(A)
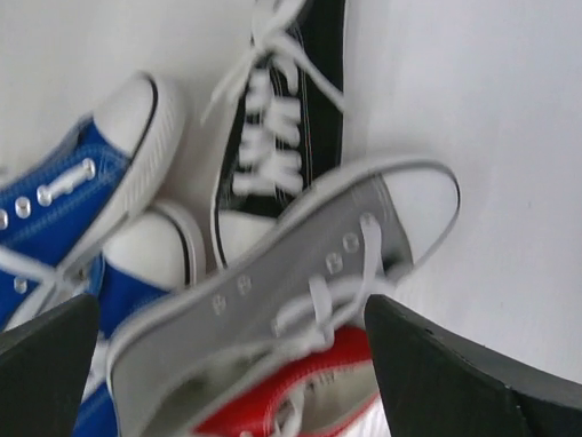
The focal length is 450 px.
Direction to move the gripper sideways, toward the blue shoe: left.
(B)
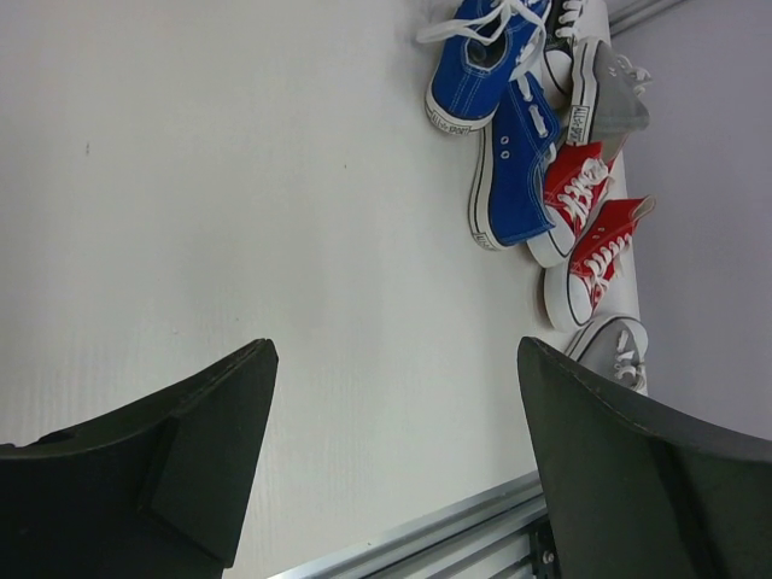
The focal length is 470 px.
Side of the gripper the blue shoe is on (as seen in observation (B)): right
